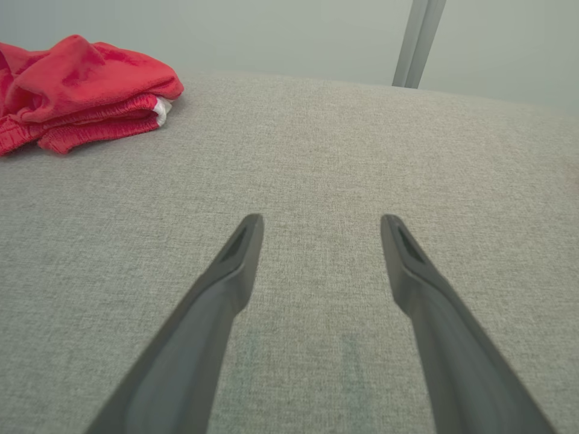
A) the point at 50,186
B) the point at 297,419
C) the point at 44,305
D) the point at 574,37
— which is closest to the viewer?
the point at 297,419

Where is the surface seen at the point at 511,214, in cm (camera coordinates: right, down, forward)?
(15.7, -0.2, 19.4)

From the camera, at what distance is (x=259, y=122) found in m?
0.268

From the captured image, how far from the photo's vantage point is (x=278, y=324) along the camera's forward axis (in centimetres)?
14.6

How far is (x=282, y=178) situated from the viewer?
0.701 ft

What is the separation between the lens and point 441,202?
0.201 m

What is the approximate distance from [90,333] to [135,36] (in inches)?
25.83

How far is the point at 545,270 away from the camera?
163mm

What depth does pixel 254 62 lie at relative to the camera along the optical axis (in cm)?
62.5

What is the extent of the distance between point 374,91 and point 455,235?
22.4cm

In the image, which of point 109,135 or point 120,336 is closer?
point 120,336

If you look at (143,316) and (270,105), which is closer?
(143,316)

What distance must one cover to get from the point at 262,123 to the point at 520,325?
237 millimetres

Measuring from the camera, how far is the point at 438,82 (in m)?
0.626

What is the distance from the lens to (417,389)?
12.8cm

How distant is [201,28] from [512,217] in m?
0.629

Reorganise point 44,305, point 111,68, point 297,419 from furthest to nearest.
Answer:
point 111,68
point 44,305
point 297,419

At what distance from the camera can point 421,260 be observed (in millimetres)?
84

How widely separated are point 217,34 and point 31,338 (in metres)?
0.613

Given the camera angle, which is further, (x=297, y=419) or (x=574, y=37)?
(x=574, y=37)

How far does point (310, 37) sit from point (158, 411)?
660mm

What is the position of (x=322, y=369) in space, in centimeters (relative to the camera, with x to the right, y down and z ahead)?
(1.5, 6.9, 13.4)

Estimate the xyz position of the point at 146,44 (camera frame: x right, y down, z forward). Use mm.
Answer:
(-294, -357, 607)
